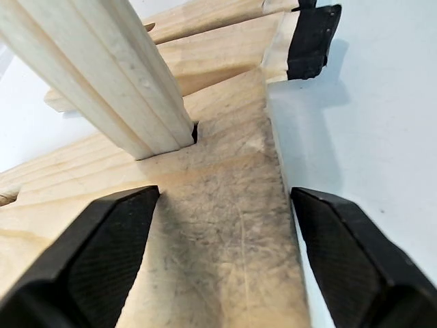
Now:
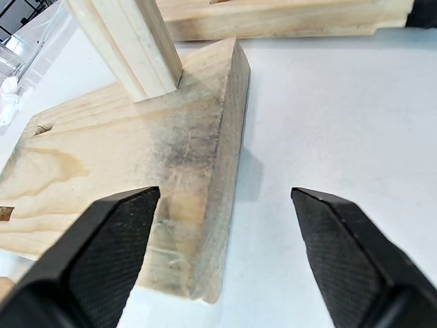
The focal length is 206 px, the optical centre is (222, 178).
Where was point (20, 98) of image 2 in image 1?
out of view
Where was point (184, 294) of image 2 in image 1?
out of view
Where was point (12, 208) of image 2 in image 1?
out of view
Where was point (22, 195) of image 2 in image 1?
out of view
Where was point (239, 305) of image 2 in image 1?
out of view
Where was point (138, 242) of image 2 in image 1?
on the gripper
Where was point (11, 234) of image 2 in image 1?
out of view
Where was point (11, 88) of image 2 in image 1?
out of view
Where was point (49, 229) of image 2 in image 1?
out of view
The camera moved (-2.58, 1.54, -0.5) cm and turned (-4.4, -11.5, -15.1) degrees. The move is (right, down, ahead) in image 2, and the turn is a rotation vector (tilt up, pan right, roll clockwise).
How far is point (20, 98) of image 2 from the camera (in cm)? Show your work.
In image 1: out of view, so can't triangulate
Estimated depth ~ 40.0 cm
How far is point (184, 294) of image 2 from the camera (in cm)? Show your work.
In image 1: out of view, so can't triangulate
Estimated depth ~ 8.3 cm
